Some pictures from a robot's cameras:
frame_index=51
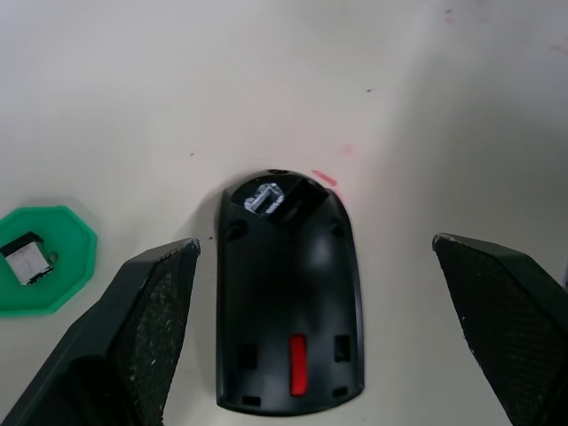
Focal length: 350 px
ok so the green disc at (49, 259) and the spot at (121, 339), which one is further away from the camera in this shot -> The green disc at (49, 259), I'd say.
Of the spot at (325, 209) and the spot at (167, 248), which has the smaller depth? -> The closer one is the spot at (167, 248).
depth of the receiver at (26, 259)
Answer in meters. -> Roughly 0.140 metres from the viewpoint.
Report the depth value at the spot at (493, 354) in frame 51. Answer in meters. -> Roughly 0.075 metres from the viewpoint.
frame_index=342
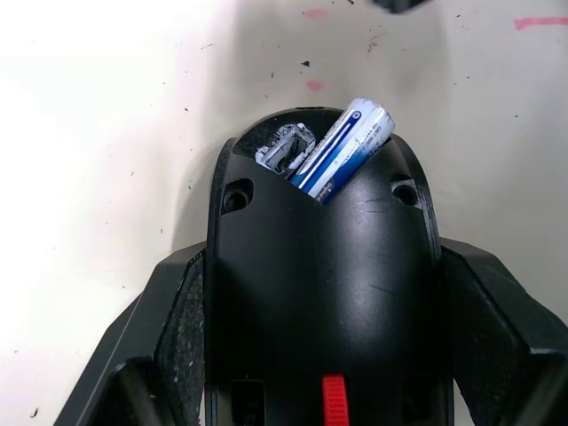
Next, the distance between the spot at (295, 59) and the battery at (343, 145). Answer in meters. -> The distance is about 0.058 metres.
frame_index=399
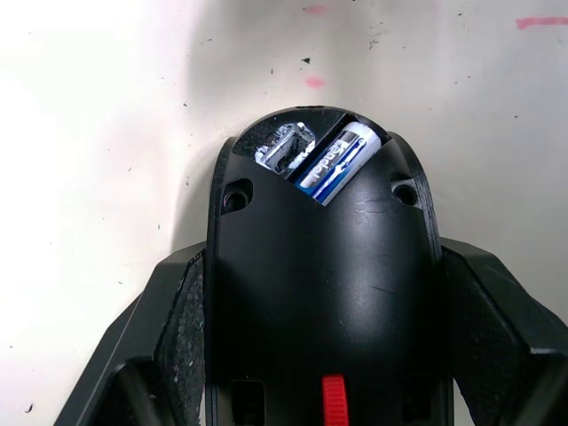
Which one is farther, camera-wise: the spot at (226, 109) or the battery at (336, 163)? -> The farther one is the spot at (226, 109).
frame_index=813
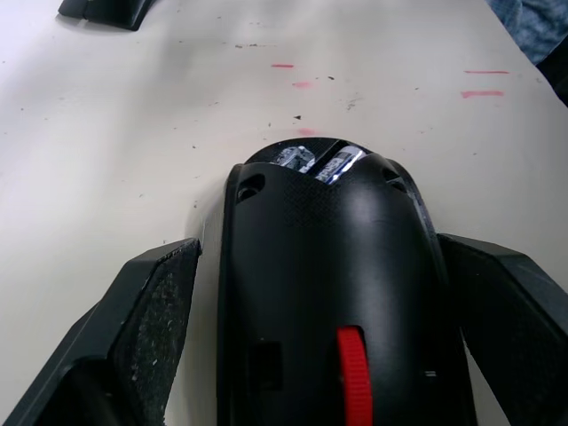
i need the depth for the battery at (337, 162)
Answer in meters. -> 0.112 metres.
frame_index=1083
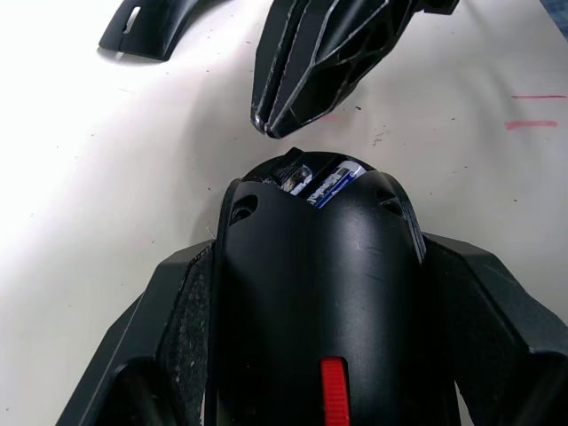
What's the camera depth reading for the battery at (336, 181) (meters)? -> Somewhere near 0.100 metres.
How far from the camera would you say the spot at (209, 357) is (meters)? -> Close to 0.077 metres.
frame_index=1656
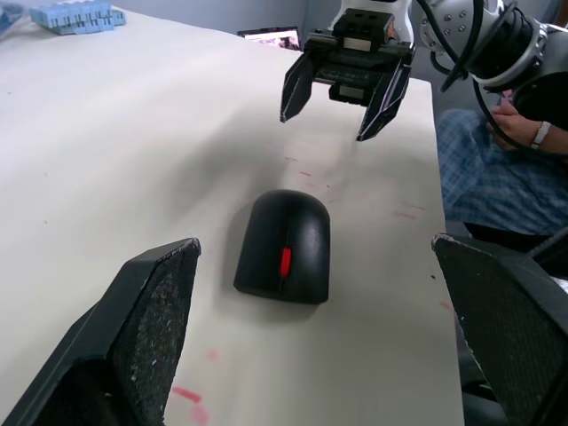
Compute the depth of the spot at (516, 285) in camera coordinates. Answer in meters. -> Depth: 0.067 metres.
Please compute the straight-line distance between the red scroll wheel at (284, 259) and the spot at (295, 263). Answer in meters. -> Roughly 0.007 metres.
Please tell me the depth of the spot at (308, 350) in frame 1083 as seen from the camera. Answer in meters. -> Somewhere near 0.074 metres.
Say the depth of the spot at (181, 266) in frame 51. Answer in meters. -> That's 0.088 metres.
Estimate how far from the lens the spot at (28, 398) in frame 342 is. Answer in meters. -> The depth is 0.097 metres.
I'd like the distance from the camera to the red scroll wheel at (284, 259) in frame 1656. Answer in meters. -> The camera is 0.210 metres from the red scroll wheel at (284, 259) in frame 1656.
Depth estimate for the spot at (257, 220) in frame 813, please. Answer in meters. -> The depth is 0.099 metres.
